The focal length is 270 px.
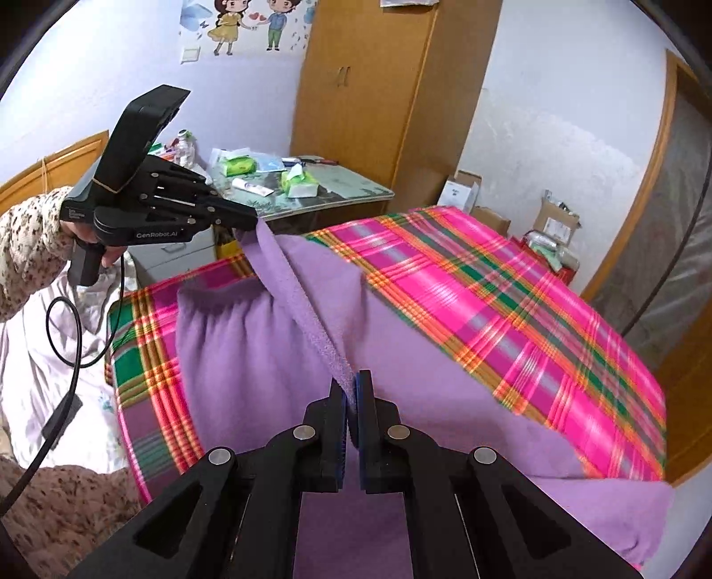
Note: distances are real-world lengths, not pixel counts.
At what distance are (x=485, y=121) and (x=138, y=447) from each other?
1698 millimetres

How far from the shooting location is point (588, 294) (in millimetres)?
1022

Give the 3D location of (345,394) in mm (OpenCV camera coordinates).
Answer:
(-4, 36, 109)

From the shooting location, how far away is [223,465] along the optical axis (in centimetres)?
6.0

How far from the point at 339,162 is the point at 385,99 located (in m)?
0.41

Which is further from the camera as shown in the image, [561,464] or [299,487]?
[561,464]

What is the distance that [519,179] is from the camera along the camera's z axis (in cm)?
111.3

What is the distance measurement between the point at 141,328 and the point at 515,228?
153.8cm

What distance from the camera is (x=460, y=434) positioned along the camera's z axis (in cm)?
20.6

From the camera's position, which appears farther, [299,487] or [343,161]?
[343,161]

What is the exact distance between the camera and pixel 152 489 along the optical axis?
5.15 inches

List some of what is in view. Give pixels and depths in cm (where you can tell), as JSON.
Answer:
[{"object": "plaid bedcover", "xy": [511, 303], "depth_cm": 38.9}, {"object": "wardrove-side boxes", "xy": [552, 218], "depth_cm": 97.4}, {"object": "purple fleece garment", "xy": [276, 356], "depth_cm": 23.2}, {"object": "speckled sleeve", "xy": [27, 250]}]

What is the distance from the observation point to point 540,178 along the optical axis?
1.03 meters

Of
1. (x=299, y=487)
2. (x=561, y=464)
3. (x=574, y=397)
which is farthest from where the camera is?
(x=574, y=397)

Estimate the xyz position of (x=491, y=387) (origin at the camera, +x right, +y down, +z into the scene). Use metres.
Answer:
(0.151, 0.089, 0.266)

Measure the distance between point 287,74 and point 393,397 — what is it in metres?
1.70

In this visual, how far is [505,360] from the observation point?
0.978ft

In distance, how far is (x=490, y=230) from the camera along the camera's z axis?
0.59m
